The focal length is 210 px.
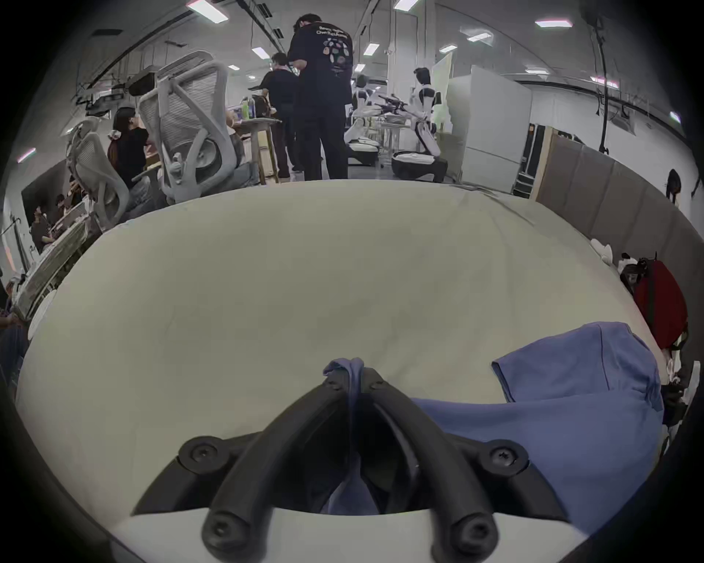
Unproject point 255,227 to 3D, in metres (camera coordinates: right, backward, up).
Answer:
(-0.173, -0.339, 0.098)

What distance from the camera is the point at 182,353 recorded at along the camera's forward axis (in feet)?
0.495

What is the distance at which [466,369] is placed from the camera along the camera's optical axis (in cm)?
15.2

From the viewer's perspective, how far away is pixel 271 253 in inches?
10.87

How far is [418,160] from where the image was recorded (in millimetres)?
2162

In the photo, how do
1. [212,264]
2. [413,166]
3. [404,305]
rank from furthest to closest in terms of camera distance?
[413,166], [212,264], [404,305]

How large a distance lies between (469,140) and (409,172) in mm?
987

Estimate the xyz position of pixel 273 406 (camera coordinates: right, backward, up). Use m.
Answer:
(-0.058, -0.129, -0.091)

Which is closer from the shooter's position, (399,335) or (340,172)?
(399,335)

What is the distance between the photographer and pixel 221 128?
63.8 cm

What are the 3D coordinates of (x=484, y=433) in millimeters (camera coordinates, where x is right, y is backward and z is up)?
(93, -102, -107)

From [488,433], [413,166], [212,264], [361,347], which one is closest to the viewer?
[488,433]

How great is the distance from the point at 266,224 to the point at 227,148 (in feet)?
2.470

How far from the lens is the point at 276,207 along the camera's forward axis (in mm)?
409

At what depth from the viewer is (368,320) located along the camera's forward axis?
193mm

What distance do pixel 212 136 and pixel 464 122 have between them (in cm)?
287.9

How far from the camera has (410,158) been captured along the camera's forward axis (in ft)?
7.202

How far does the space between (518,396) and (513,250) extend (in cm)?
28.3

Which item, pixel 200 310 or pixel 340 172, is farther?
pixel 340 172

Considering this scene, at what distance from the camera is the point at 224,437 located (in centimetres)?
10.4

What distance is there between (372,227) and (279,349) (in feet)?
0.805

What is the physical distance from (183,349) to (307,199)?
390mm

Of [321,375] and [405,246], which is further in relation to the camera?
[405,246]
